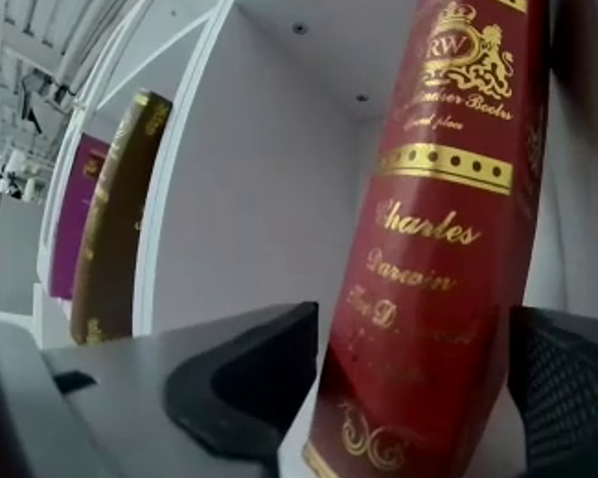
Input: Who's closer to the camera, the surface at x=207, y=26 or the surface at x=442, y=197?
Output: The surface at x=442, y=197.
Input: Estimate depth: the red book @ x=449, y=173. (in centimeters)
Output: 5.9 centimetres.
Input: how far is it the red book @ x=449, y=173 to the surface at x=514, y=11
(in centimeters)
Output: 6.2 centimetres.
